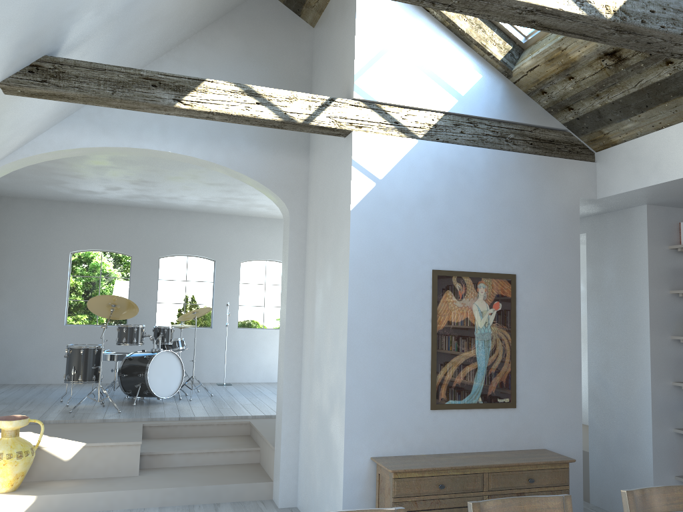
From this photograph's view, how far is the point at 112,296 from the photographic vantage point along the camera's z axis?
7.26m

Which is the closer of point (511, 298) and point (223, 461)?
point (511, 298)

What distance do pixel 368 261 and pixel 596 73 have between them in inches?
84.7

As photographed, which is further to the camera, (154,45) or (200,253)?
(200,253)

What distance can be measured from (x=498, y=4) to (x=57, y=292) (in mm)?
8867

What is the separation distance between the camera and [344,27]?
4.77 metres

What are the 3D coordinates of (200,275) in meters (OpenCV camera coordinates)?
(-2.47, 0.34, 10.36)

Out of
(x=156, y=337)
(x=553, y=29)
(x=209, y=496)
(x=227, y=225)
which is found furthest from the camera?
(x=227, y=225)

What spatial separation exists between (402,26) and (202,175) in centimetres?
375

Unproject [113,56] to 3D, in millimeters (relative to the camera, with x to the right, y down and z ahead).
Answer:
(-1758, -1538, 4553)

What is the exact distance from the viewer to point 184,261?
33.8ft

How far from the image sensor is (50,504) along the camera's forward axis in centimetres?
493

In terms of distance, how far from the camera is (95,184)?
8.27 metres

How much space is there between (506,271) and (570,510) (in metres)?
2.50

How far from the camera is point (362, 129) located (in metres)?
4.45

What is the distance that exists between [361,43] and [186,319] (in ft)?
17.6

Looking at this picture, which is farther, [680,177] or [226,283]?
[226,283]

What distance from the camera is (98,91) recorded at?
12.8ft

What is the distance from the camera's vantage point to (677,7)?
2.86 m

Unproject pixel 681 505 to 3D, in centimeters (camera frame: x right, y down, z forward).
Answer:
(151, 111, 263)

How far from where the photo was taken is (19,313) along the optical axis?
9.34 metres

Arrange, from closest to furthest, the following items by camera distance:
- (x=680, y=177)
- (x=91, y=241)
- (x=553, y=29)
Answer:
(x=553, y=29) < (x=680, y=177) < (x=91, y=241)

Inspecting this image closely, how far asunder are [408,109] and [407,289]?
4.56ft
